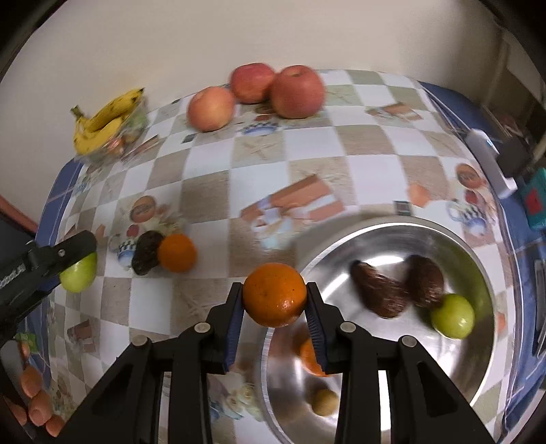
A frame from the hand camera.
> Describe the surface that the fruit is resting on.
It is a table covered with a patterned cloth of checks and floral motifs.
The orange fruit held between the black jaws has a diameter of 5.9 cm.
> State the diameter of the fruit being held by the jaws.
5.9 cm
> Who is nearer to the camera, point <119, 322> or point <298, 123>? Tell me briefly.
Point <119, 322>, it seems.
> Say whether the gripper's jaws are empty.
No, they aren't.
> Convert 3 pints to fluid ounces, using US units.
48 fluid ounces
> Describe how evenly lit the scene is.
Fairly evenly, with soft light
